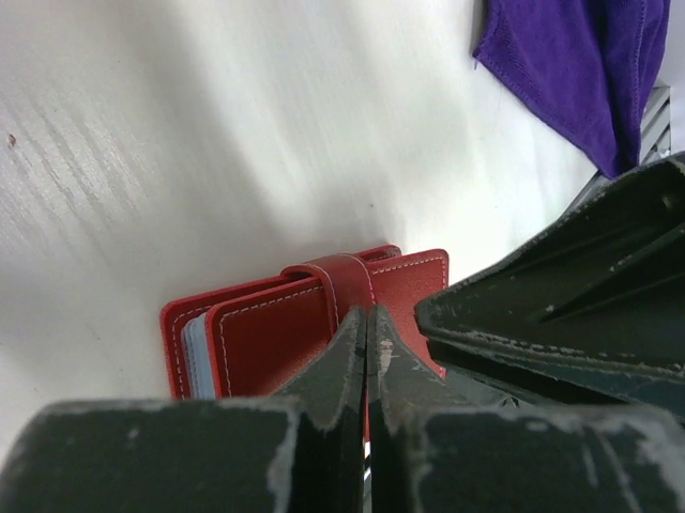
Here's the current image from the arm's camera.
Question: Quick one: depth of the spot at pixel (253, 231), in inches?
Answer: 6.1 in

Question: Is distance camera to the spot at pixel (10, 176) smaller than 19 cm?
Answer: yes

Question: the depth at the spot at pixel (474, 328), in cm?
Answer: 12.2 cm

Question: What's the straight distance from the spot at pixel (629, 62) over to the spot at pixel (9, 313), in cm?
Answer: 38.1 cm

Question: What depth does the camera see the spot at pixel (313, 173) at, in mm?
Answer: 169 mm

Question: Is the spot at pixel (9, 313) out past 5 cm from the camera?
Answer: yes

